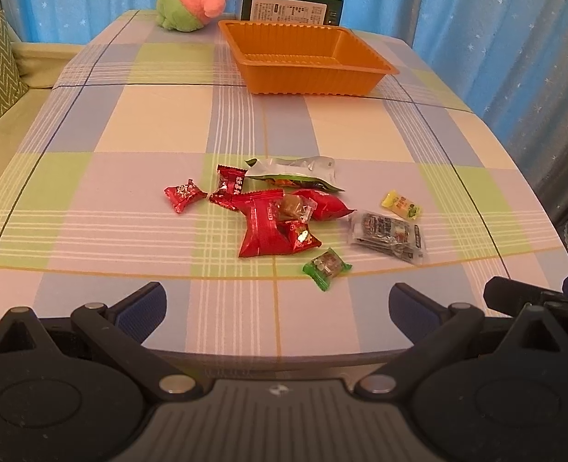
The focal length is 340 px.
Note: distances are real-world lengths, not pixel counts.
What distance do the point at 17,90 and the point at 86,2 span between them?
422 mm

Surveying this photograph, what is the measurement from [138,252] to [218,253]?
0.08 m

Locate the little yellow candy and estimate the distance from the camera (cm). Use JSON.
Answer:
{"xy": [401, 204], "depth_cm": 39.6}

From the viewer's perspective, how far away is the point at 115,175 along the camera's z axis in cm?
36.6

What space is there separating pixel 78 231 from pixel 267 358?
22.5cm

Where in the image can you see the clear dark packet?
[389,233]

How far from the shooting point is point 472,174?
0.49 meters

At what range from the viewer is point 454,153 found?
513 mm

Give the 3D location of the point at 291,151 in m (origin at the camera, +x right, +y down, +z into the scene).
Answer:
(0.010, -0.104, 0.443)

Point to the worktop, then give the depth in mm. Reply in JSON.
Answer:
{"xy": [136, 118], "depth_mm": 435}

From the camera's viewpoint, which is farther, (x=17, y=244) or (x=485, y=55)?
(x=485, y=55)

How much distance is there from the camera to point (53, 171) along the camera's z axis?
350 millimetres

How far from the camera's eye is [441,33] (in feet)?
2.93

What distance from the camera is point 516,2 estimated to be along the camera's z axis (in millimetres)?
698

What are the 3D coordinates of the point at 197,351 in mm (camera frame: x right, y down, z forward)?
(-71, 100, 266)

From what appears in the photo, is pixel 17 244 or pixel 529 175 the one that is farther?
pixel 529 175

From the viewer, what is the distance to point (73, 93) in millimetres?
453

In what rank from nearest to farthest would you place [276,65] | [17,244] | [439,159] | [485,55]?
[17,244] < [276,65] < [439,159] < [485,55]

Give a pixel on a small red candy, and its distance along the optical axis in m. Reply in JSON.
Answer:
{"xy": [300, 234], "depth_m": 0.334}

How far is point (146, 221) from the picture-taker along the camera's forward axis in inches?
13.20

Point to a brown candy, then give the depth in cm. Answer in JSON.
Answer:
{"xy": [293, 208], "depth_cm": 34.8}

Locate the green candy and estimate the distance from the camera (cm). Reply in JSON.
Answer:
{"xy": [327, 266], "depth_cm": 32.1}

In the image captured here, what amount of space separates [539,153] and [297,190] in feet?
3.98
